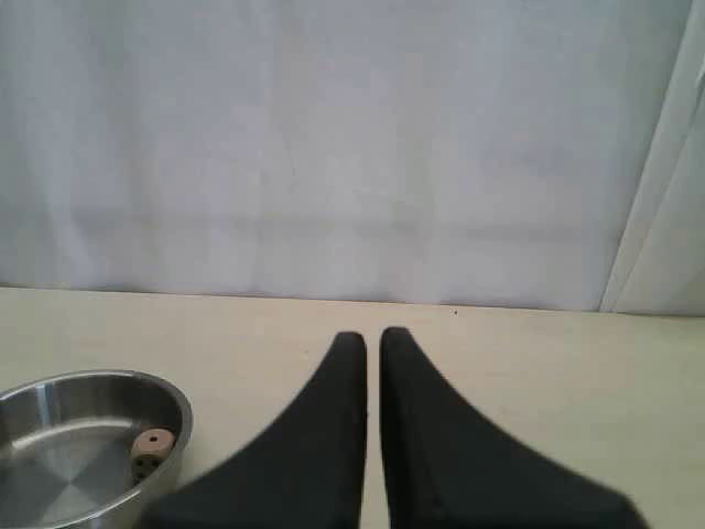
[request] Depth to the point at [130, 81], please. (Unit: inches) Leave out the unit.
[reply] 24.7
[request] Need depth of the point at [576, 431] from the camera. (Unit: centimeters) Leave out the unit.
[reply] 50.0
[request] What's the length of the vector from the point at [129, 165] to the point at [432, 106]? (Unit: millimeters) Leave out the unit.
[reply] 375
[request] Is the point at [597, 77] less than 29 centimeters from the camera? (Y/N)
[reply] N
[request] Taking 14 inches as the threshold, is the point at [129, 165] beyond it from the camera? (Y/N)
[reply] Y
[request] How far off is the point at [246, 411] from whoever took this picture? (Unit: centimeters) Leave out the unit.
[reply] 50.2
